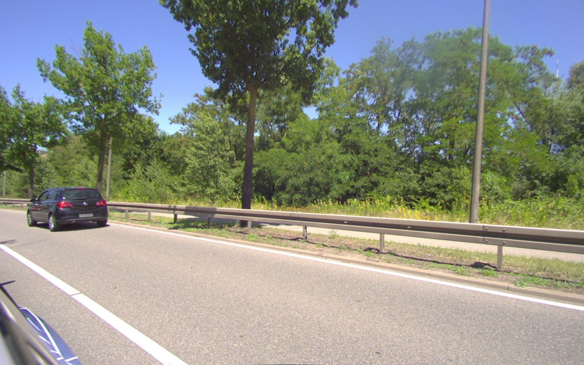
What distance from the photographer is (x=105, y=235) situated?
9.65 metres

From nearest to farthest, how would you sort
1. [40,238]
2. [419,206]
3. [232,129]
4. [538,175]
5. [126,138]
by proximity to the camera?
[40,238] < [419,206] < [126,138] < [538,175] < [232,129]

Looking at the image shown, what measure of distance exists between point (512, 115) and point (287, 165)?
1268 cm

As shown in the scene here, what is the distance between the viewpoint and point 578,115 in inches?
753

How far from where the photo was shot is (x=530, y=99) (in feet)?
61.7

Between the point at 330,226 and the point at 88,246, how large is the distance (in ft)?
19.6

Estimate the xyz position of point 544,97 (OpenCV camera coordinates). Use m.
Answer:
(14.16, -4.52, 16.72)

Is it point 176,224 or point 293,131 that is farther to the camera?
point 293,131

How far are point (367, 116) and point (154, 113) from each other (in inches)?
593

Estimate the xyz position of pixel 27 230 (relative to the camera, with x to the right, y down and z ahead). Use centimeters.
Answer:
(-931, 171, 1088)

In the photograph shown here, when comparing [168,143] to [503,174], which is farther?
[168,143]

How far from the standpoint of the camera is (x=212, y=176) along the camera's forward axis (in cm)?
2537

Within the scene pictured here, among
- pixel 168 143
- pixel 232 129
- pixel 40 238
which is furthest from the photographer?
pixel 168 143

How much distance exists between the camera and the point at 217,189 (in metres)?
23.9

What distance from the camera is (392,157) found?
1915 cm

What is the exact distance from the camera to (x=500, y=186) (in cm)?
1570

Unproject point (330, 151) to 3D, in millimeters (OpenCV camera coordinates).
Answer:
(2629, -1789, 18703)

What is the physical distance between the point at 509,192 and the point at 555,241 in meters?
13.5

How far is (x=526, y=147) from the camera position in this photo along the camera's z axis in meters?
16.8

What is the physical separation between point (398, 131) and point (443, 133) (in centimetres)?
258

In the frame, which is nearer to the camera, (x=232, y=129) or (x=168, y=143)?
(x=232, y=129)

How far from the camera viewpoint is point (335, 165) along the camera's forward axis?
17.8 metres

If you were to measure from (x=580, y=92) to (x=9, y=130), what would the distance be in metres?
37.8
